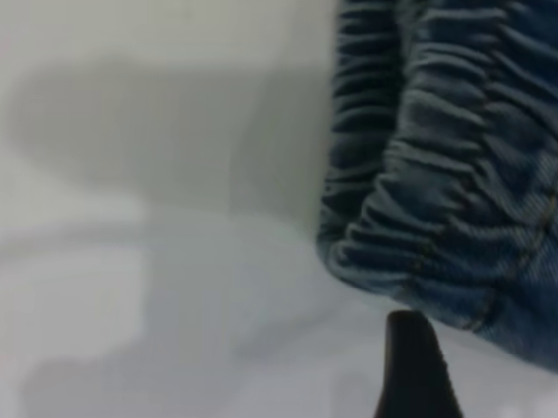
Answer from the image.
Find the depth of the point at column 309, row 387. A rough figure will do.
162 millimetres
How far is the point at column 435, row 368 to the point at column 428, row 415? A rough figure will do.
14 millimetres
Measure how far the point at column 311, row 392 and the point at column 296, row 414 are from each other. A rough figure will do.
7 millimetres
